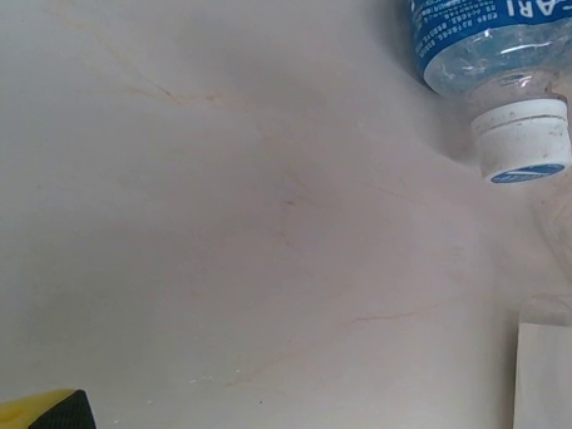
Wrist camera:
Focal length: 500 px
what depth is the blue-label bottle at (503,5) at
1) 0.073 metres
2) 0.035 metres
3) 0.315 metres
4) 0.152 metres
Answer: 4
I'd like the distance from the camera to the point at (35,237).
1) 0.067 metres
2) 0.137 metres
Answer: 2
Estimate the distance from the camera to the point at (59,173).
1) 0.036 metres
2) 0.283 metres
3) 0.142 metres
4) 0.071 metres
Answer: 3
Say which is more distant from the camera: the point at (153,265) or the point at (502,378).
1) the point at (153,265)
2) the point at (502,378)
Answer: 2
